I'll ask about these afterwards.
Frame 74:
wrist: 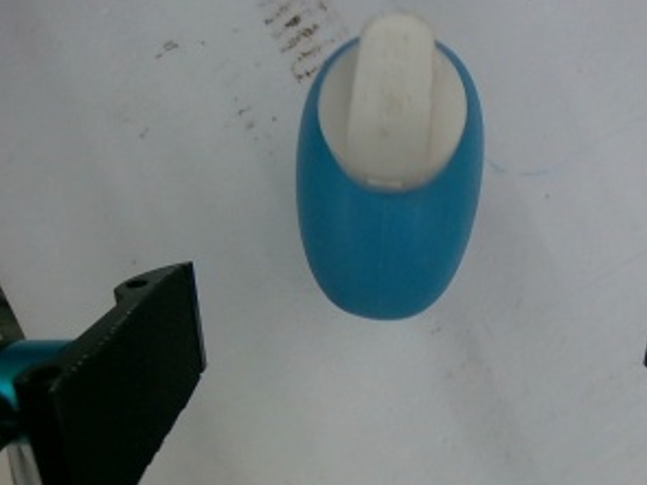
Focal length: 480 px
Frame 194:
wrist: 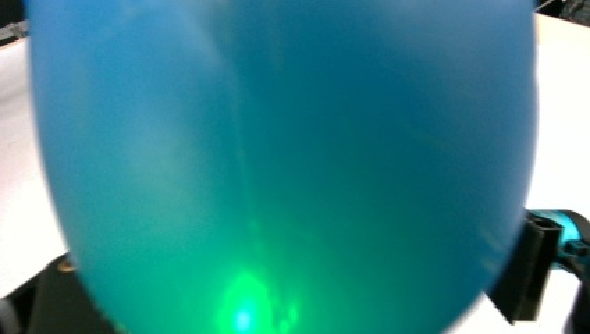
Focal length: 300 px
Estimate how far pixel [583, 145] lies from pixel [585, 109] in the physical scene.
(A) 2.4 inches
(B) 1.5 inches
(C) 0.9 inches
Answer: (B)
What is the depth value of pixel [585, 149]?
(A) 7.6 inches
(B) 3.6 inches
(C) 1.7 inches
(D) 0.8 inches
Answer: (A)
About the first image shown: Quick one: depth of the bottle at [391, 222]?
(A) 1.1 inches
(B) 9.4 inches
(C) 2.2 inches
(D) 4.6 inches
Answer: (D)
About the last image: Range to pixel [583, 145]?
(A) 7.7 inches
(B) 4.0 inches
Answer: (A)
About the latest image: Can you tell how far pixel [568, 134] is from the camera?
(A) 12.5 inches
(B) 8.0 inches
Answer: (B)
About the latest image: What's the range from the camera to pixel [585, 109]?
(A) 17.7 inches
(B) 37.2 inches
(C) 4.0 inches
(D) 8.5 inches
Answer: (D)
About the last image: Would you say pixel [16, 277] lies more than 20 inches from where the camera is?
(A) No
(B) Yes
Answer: (A)
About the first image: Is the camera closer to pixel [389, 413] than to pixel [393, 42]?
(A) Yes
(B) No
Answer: (B)
